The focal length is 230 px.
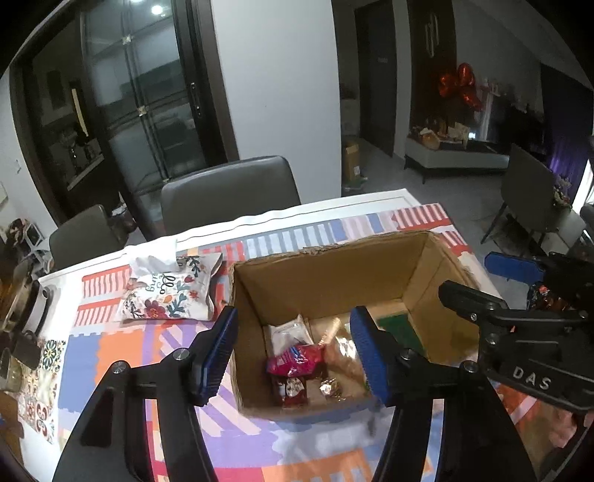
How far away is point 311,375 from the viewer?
0.860 feet

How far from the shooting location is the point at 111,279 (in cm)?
42.9

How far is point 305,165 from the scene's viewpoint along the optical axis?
130.1cm

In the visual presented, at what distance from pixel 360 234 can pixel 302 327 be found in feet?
0.849

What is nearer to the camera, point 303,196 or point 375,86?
point 303,196

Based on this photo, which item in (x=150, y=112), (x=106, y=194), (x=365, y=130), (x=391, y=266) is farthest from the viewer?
(x=365, y=130)

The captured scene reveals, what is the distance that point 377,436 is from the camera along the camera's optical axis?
203mm

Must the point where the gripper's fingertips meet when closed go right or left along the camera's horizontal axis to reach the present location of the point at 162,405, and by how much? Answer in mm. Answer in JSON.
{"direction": "left", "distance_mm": 41}

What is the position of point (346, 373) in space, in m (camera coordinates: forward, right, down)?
(0.253, 0.065, 0.152)

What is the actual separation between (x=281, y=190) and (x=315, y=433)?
0.531 meters

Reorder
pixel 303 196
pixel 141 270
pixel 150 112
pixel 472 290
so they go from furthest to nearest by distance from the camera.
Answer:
pixel 303 196 → pixel 150 112 → pixel 141 270 → pixel 472 290

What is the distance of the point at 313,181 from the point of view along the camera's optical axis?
4.545ft

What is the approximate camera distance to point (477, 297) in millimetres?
98

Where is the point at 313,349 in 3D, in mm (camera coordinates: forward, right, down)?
(264, 24, 120)

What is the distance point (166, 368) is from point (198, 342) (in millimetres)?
21

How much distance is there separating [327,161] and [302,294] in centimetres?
121.0

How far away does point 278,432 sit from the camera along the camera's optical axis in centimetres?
22.2

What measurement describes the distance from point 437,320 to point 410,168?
2521 millimetres

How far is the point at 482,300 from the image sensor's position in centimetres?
9.4

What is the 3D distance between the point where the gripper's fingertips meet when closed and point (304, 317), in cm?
19.8

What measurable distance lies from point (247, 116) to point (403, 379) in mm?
1256

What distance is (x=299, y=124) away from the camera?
1.117 m

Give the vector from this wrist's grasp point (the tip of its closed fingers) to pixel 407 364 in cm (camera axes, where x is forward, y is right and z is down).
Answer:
(-5.9, 4.3, 0.8)

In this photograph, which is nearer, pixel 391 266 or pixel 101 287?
pixel 391 266

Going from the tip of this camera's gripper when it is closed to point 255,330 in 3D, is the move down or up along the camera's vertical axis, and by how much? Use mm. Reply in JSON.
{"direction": "down", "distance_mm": 61}

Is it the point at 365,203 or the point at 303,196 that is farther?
the point at 303,196

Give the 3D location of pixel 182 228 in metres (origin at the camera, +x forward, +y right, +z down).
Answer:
(0.570, -0.308, -0.065)
